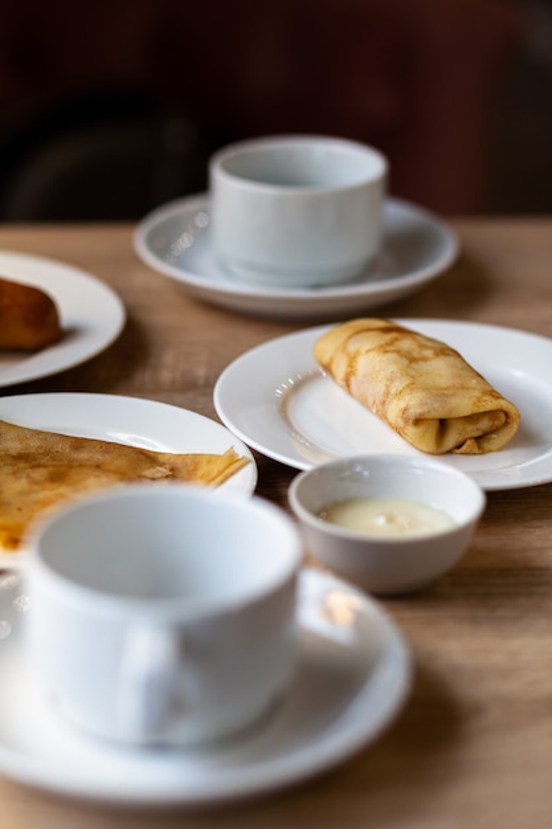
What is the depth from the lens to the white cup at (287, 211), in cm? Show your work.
Edge pixels: (211, 211), (384, 211)
Actual size across the line of sight ~ 10.2 cm
Size in pixels = 384 - 211 = 173 px
Focal length ~ 1880 px
Depth = focal length * actual size / size in pixels = 1880 * 10.2 / 173 = 110.8 cm
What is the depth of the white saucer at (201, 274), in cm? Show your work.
Edge pixels: (133, 248), (457, 256)
Actual size across the line of sight ~ 20.2 cm
Size in pixels = sqrt((457 - 133)**2 + (256 - 248)**2) = 324 px
Depth = focal length * actual size / size in pixels = 1880 * 20.2 / 324 = 117.2 cm
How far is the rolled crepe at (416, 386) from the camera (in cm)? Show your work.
Edge pixels: (343, 324), (497, 450)
Actual size across the line of sight ~ 9.5 cm
Size in pixels = sqrt((497 - 343)**2 + (450 - 324)**2) = 199 px
Depth = focal length * actual size / size in pixels = 1880 * 9.5 / 199 = 89.7 cm
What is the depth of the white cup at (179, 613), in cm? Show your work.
Edge pixels: (26, 617), (295, 617)
Actual size across the line of sight ~ 9.0 cm
Size in pixels = 295 - 26 = 269 px
Depth = focal length * actual size / size in pixels = 1880 * 9.0 / 269 = 62.9 cm
